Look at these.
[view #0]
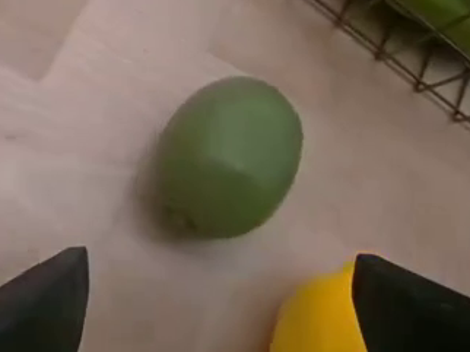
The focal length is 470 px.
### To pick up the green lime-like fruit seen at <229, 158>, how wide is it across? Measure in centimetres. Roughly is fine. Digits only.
5

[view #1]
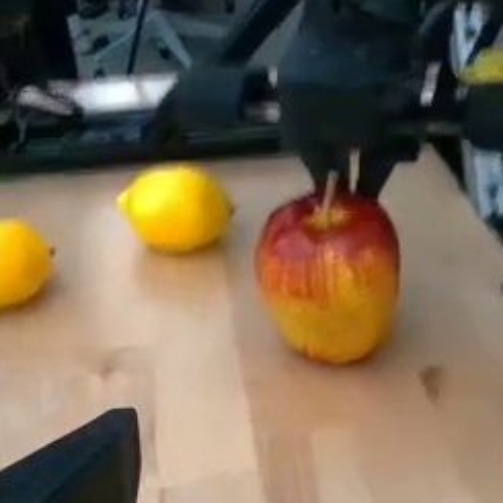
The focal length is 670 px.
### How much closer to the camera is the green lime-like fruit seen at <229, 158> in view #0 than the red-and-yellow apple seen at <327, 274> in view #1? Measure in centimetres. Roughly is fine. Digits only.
16

